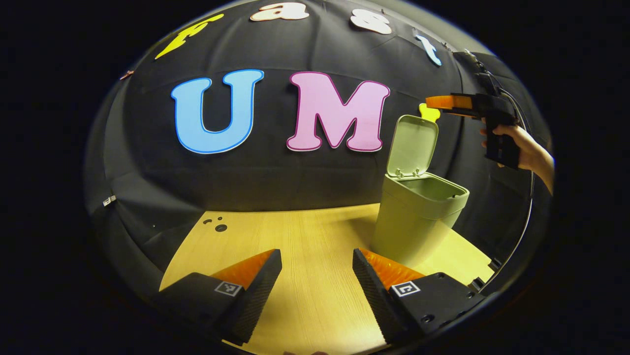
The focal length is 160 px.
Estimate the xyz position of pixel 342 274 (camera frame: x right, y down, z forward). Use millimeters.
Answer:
(74, 289, 354)

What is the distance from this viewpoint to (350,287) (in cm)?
30.6

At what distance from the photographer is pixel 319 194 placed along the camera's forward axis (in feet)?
1.999

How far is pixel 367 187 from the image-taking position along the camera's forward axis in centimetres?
62.3

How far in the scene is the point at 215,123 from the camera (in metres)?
0.359

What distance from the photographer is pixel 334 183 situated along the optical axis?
0.589m

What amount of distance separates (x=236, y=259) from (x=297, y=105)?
1.790ft

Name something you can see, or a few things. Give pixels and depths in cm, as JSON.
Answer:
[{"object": "table", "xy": [315, 236], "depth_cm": 51.4}]

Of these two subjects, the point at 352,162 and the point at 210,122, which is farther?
the point at 352,162

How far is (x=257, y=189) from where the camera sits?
0.544m

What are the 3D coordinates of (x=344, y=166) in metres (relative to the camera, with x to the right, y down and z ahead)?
(0.101, -0.056, 0.547)

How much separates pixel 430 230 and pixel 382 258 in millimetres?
248

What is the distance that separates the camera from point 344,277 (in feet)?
1.119

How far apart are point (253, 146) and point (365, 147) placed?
36.3cm

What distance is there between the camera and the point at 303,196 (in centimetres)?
60.5

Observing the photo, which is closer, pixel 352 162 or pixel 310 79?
pixel 310 79

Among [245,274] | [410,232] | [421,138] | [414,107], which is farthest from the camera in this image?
[414,107]

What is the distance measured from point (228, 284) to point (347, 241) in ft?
1.601
